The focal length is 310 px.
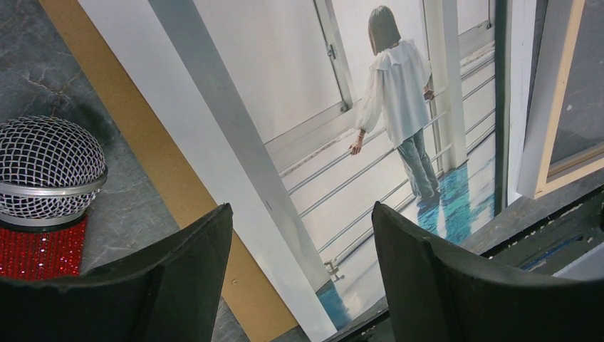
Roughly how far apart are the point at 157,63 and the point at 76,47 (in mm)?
34

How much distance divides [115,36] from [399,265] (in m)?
0.165

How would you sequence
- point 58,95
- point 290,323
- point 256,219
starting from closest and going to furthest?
1. point 58,95
2. point 256,219
3. point 290,323

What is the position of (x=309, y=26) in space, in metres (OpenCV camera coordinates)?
(0.001, -0.088, 0.185)

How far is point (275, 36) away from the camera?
17.9 cm

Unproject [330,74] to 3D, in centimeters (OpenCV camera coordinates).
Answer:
(1.6, -6.5, 20.4)

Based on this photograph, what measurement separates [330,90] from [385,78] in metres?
0.045

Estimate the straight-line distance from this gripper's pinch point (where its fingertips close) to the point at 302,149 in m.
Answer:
0.077

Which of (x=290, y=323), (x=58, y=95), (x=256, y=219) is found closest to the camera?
(x=58, y=95)

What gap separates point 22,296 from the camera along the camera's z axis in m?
0.042

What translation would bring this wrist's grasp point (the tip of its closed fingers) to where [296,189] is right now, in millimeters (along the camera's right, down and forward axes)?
(-6, -5, 81)

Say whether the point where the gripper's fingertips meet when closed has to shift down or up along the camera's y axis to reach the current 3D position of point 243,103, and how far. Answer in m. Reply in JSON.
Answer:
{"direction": "up", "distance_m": 0.060}

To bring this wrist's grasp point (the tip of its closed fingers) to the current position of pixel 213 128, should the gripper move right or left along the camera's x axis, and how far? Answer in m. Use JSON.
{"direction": "left", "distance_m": 0.055}

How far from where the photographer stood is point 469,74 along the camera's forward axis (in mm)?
255

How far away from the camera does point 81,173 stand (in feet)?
0.491

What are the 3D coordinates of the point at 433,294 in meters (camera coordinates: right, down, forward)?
(0.033, 0.032, 0.080)

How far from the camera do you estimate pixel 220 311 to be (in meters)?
0.260

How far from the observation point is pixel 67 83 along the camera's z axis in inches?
6.52

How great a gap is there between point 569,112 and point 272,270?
0.365 meters

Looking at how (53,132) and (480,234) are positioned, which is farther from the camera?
(480,234)

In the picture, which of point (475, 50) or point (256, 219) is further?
point (475, 50)

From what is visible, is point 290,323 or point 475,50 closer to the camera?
point 475,50

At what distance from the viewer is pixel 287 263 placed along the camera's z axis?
0.257 meters

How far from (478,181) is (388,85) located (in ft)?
0.548

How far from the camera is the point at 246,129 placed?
0.642 feet

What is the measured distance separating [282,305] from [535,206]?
1.120 feet

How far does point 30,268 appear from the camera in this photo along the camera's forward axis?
0.160 m
